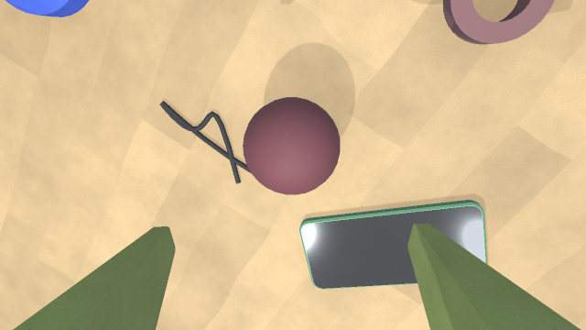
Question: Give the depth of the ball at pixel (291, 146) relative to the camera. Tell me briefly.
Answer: Relative to the camera, the ball at pixel (291, 146) sits at a depth of 7.5 inches.

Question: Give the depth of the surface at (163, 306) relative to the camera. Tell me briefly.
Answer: Relative to the camera, the surface at (163, 306) sits at a depth of 13.6 inches.

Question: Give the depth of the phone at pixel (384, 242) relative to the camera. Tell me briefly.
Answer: Relative to the camera, the phone at pixel (384, 242) sits at a depth of 10.3 inches.

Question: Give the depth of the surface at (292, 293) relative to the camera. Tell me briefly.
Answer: Relative to the camera, the surface at (292, 293) sits at a depth of 12.1 inches.

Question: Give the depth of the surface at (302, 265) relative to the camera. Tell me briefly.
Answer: Relative to the camera, the surface at (302, 265) sits at a depth of 11.6 inches.

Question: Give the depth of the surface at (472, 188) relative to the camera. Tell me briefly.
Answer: Relative to the camera, the surface at (472, 188) sits at a depth of 9.6 inches.

